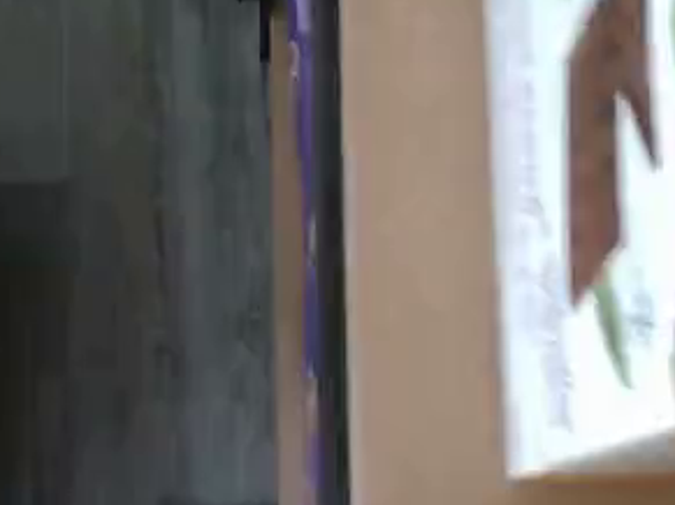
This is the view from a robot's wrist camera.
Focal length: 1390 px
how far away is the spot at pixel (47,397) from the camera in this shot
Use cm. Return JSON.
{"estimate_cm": 97.0}
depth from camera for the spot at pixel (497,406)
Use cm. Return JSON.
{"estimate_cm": 26.8}
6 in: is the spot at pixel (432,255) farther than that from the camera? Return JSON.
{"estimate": true}
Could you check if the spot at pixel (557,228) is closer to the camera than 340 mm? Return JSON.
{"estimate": true}
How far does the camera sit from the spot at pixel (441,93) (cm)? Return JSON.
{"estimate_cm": 28.1}
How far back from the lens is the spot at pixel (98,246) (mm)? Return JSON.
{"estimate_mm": 998}
